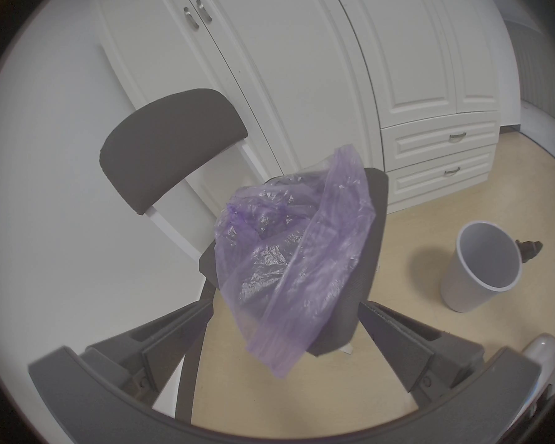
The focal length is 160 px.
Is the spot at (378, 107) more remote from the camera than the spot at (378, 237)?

Yep.

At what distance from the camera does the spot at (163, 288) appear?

60cm.

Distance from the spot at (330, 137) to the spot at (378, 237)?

43cm.

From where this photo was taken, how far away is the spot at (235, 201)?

36cm.

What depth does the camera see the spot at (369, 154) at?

53cm.

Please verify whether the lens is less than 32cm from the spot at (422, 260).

Nope.

